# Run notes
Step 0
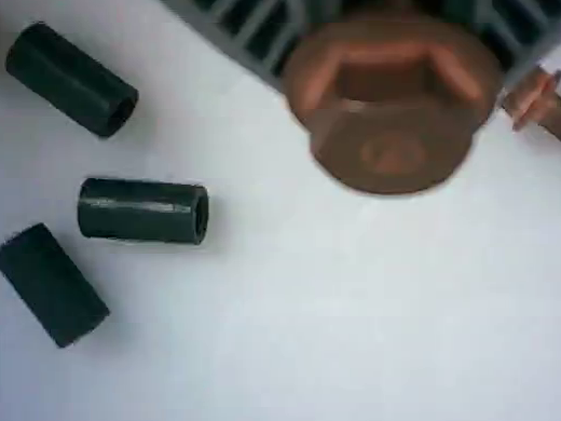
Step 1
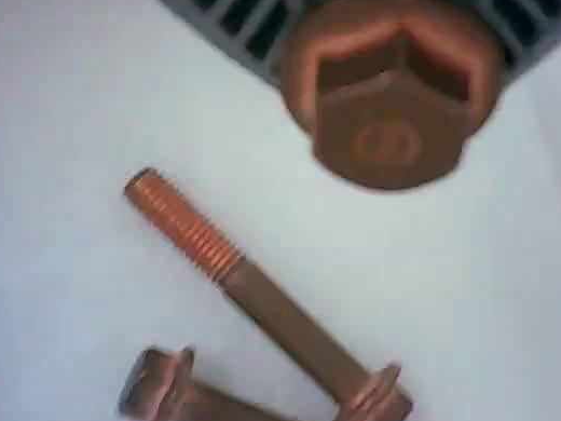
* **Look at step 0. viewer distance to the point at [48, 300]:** 251 mm.
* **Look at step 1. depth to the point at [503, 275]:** 229 mm.
